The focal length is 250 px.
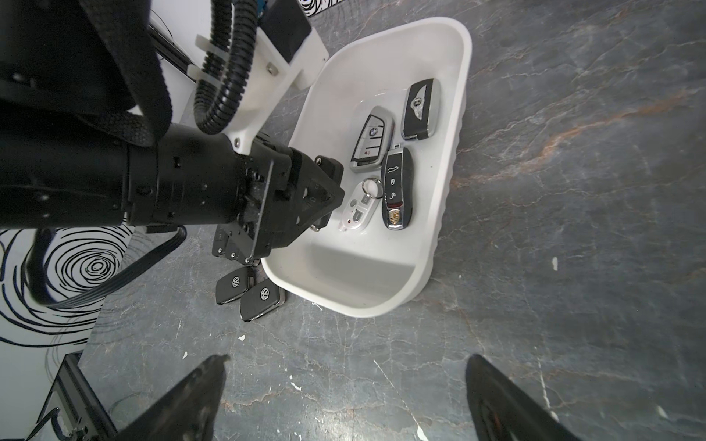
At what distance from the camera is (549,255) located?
6.98 inches

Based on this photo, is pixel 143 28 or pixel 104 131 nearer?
pixel 143 28

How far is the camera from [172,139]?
0.128m

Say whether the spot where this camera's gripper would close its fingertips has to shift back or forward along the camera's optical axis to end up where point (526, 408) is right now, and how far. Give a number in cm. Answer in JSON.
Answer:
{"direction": "back", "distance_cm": 2.8}

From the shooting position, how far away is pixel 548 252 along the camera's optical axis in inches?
7.02

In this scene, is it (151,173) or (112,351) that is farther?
(112,351)

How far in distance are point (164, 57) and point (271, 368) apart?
79.6 cm

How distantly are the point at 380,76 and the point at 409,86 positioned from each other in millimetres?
38

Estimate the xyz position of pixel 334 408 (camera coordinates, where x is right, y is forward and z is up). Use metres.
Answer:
(-0.010, 0.221, -0.158)

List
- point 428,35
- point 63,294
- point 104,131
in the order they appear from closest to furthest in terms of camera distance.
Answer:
point 104,131 < point 428,35 < point 63,294

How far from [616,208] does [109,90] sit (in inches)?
11.19

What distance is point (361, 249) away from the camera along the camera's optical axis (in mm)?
253

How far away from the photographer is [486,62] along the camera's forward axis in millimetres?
250

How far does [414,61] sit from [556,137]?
0.488 feet

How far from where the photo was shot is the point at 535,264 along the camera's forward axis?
0.180 metres

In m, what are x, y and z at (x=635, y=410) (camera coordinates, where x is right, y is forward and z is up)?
(0.162, 0.138, -0.099)

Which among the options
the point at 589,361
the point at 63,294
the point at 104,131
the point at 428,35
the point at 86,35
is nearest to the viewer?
the point at 86,35

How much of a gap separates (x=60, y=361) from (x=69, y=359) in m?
0.032

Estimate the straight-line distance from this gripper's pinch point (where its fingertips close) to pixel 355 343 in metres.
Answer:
0.146

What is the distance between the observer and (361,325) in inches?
9.13

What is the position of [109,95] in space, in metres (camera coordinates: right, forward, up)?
(-0.089, 0.093, 0.043)

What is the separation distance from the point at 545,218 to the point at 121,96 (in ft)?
0.845

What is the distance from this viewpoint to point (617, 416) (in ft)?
0.459

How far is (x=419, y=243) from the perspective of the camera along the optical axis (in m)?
0.224

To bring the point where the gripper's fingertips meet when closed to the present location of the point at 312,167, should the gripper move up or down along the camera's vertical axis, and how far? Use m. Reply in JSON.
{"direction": "up", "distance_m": 0.085}

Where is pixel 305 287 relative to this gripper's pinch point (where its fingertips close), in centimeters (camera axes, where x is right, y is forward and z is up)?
(-3.4, 11.1, -0.3)
